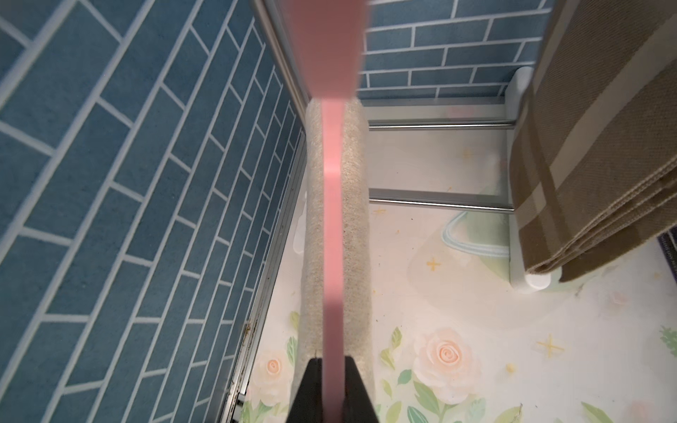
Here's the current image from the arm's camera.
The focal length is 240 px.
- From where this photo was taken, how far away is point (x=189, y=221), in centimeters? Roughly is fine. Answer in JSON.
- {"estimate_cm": 36}
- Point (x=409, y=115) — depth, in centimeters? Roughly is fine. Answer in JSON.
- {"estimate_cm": 53}
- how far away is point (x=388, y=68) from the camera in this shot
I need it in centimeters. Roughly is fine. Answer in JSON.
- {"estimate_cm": 52}
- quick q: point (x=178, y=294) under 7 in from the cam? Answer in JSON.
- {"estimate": false}
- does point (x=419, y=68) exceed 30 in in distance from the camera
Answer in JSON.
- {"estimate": false}
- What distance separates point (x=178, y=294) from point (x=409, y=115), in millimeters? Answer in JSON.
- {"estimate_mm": 545}
